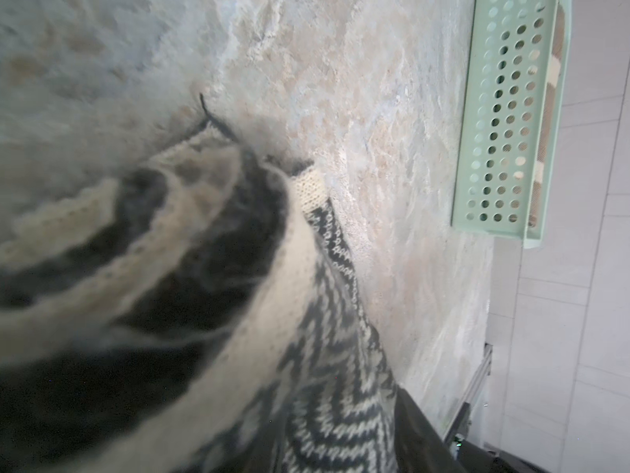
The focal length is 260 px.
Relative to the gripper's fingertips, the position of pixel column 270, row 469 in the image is lower.
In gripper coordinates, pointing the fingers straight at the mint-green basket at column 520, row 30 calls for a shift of 19.4cm to the right and 15.3cm up.
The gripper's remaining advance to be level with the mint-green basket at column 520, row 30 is 29.3cm.
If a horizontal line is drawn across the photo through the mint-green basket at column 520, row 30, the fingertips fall below it.
